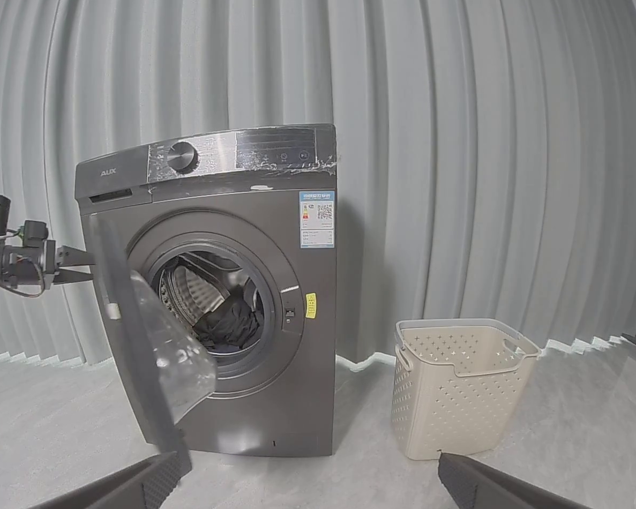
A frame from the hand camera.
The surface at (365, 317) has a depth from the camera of 1.159 metres.
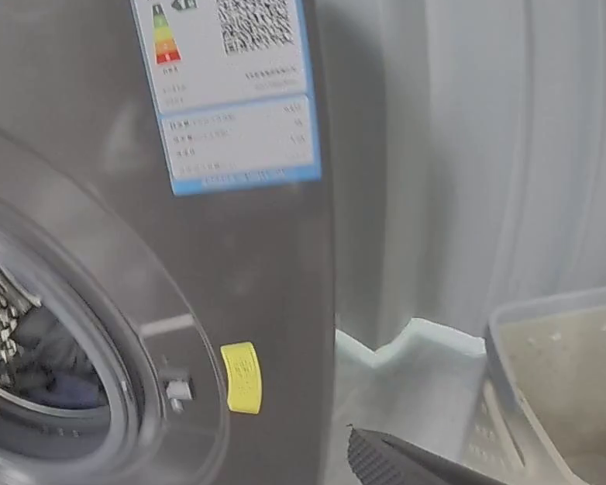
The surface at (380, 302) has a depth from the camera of 0.875 metres.
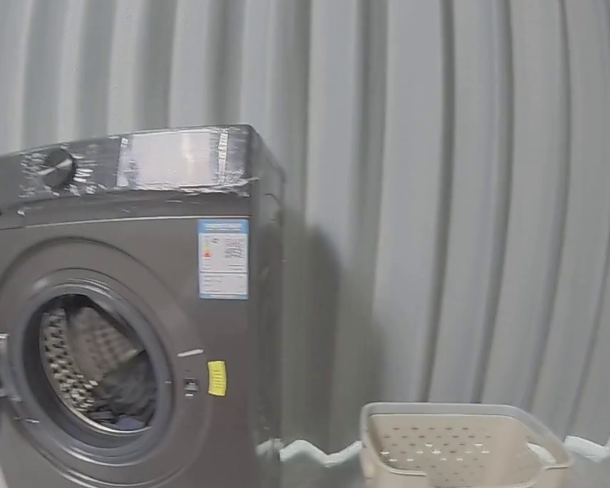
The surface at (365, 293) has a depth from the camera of 1.085 metres.
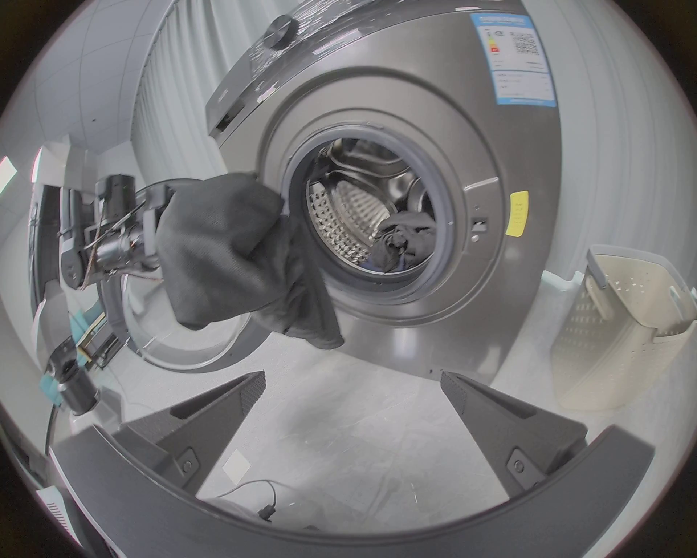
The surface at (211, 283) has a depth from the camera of 0.121 metres.
